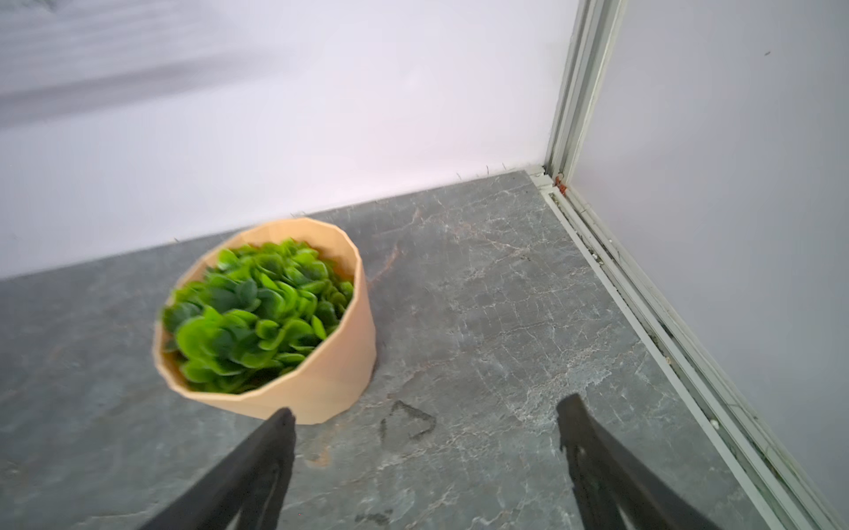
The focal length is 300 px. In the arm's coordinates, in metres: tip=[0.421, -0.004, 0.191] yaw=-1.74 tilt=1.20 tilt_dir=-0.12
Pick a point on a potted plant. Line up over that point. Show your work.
Potted plant: pixel (263, 330)
Going straight down, the gripper lands at: (453, 491)
Offset right in the picture: about -0.109 m
Offset up in the picture: about 0.066 m
Picture right, in the arm's axes = (cos(yaw), sin(yaw)) = (cos(-1.74), sin(-1.74)) = (-0.168, -0.986)
Picture up, in the arm's axes = (-sin(yaw), cos(yaw)) = (0.986, -0.168)
Move = offset right * picture right + offset up * picture up = -0.109 * (-0.168, -0.986) + 0.066 * (0.986, -0.168) = (0.083, 0.096) m
New position = tip + move = (0.421, -0.004) + (0.083, 0.096) = (0.504, 0.092) m
Length of the move = sqrt(0.083^2 + 0.096^2) = 0.127 m
Lined up before moving (within 0.02 m)? 0.127 >= 0.02, so no
